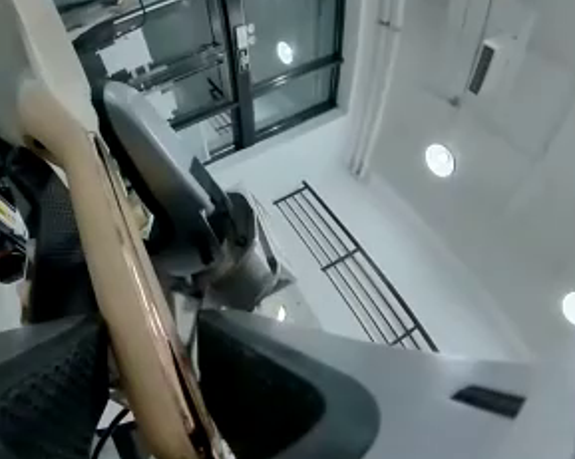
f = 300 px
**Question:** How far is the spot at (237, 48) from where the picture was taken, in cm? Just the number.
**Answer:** 304.9

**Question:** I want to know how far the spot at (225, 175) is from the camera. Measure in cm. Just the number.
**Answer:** 421.2

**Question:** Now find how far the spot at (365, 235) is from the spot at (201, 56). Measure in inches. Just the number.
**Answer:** 144.3

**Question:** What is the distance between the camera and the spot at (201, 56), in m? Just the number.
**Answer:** 2.898

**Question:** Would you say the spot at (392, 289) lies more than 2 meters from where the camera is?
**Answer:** yes

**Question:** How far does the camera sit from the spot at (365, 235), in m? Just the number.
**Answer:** 5.179

